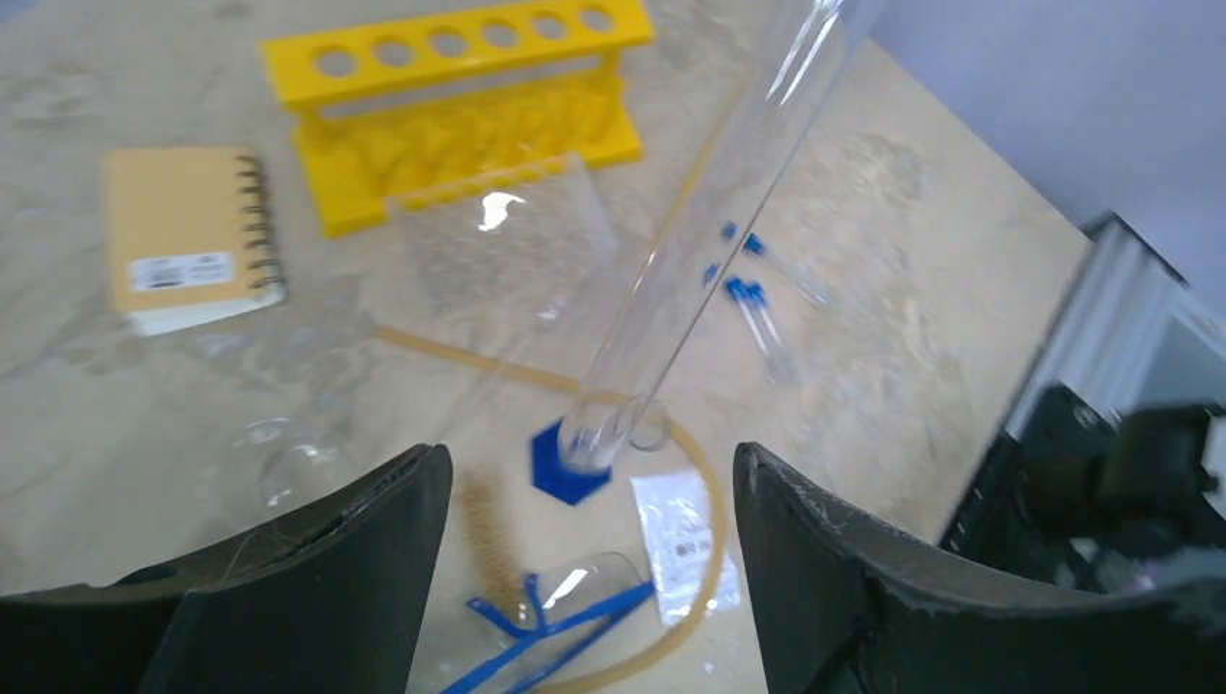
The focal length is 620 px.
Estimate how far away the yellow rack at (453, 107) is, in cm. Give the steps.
True span ≈ 21.9 cm
Opposite edges: (296, 140), (619, 56)
Span in pixels = √((619 − 296)² + (140 − 56)²) = 334 px
Distance = focal length × true span / span in pixels = 620 × 21.9 / 334 = 40.7 cm
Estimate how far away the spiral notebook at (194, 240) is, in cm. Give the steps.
True span ≈ 11.1 cm
Opposite edges: (189, 148), (200, 324)
Span in pixels = √((200 − 189)² + (324 − 148)²) = 176 px
Distance = focal length × true span / span in pixels = 620 × 11.1 / 176 = 39.1 cm
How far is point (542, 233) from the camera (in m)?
0.440
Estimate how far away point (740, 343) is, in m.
0.462
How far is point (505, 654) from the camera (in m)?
0.322
